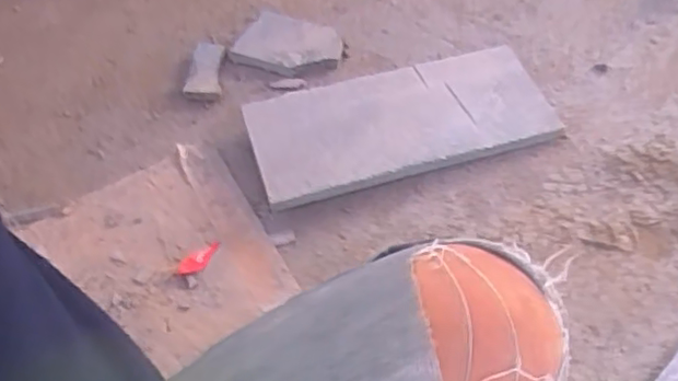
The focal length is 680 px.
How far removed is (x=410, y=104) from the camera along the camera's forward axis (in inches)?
40.42

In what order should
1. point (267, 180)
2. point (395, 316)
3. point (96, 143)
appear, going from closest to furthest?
1. point (395, 316)
2. point (267, 180)
3. point (96, 143)

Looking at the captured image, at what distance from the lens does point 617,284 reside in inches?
33.89

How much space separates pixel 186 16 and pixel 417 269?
1050 mm

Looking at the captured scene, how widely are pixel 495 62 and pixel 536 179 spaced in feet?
0.73

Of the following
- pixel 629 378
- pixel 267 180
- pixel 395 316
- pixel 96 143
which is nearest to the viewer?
pixel 395 316

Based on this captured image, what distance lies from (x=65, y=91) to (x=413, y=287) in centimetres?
98.4

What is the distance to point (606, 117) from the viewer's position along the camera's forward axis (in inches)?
40.72

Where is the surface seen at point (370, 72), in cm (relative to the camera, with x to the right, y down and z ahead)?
(5.2, -19.5, 112.3)

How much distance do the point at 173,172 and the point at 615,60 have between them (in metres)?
0.72

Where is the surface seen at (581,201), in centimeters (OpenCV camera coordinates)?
(33.6, 1.6, 93.7)

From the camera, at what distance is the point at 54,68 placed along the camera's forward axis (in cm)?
118.0

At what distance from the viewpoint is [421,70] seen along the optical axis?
3.521 feet

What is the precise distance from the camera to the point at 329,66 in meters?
1.11

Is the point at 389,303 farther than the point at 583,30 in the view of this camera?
No

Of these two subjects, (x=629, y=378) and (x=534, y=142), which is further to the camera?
(x=534, y=142)

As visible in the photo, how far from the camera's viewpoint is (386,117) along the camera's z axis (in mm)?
1011

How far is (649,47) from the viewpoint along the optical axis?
3.691 ft

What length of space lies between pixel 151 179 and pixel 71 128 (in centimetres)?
19.1

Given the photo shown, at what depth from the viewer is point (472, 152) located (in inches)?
38.36

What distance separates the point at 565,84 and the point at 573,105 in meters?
0.04

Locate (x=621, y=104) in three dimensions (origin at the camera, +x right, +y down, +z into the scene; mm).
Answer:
(437, -133, 1046)

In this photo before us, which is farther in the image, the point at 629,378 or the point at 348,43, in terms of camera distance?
the point at 348,43
